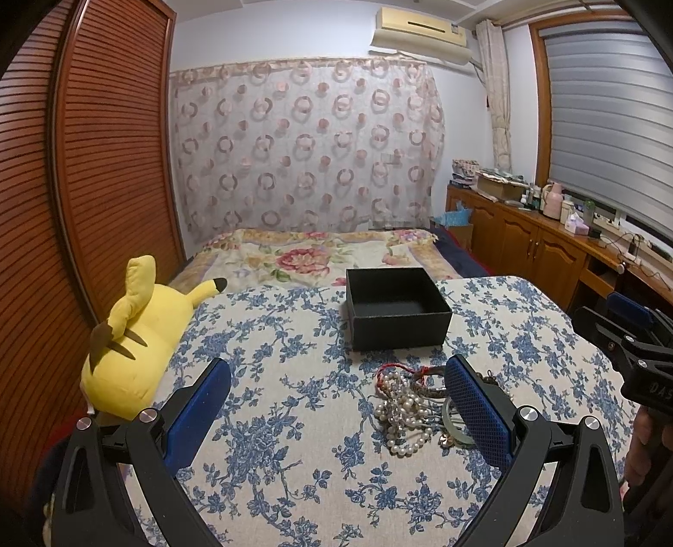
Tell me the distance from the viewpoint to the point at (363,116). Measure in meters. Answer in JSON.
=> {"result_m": 1.89}
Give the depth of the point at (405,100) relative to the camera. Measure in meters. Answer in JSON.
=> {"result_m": 1.84}
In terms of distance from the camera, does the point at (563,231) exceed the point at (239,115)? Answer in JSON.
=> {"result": false}
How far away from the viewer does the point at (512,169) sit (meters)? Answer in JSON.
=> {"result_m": 1.78}
